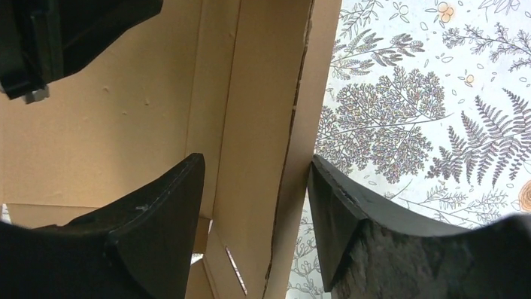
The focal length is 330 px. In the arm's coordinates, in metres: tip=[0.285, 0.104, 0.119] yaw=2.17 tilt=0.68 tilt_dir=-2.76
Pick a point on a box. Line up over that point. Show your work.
Box: at (203, 84)
Where the gripper would land: (235, 123)
Offset right in the picture ≈ -0.021 m
Offset up in the picture ≈ 0.024 m
Picture right, in the arm's axes = (cos(yaw), sin(yaw)) = (cos(2.17), sin(2.17)) = (-0.564, 0.826)
Picture up, in the arm's axes = (-sin(yaw), cos(yaw)) = (-0.826, -0.564)
Move = offset right × picture right + offset up × picture up = -0.021 × (-0.564, 0.826) + 0.024 × (-0.826, -0.564) = (-0.008, -0.031) m
New position = tip + move = (0.285, 0.104) + (-0.008, -0.031) = (0.277, 0.073) m
Distance to move = √((-0.008)² + (-0.031)²) = 0.032 m
Lined up to begin with (within 0.02 m)? 0.032 ≥ 0.02, so no
